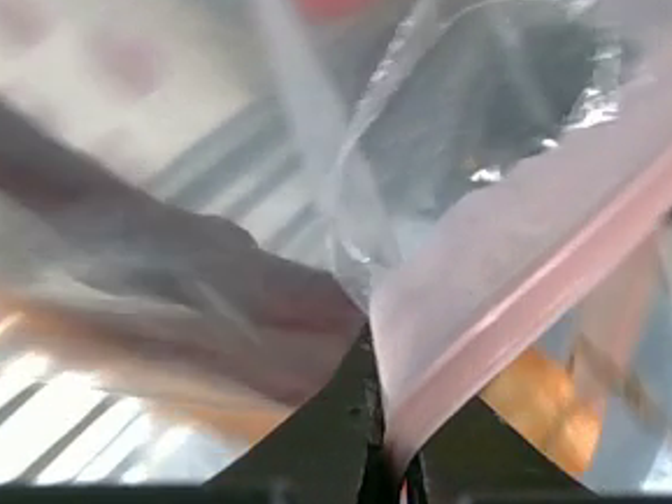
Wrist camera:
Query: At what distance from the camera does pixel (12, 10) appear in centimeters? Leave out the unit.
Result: 39.3
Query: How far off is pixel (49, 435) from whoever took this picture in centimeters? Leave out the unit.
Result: 40.9
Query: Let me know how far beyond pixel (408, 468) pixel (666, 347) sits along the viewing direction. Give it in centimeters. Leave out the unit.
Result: 79.9
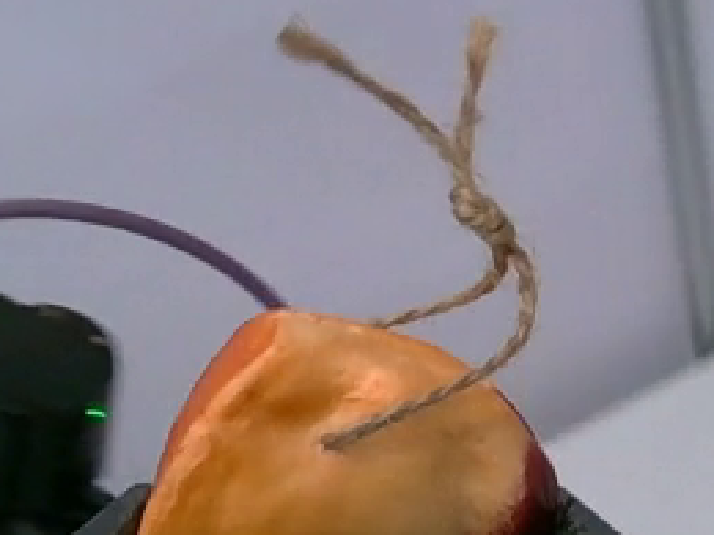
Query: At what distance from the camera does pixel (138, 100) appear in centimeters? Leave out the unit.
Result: 85.9
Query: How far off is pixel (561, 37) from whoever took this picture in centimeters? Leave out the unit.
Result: 99.6
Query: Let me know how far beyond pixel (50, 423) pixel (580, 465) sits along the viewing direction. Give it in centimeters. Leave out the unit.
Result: 57.8
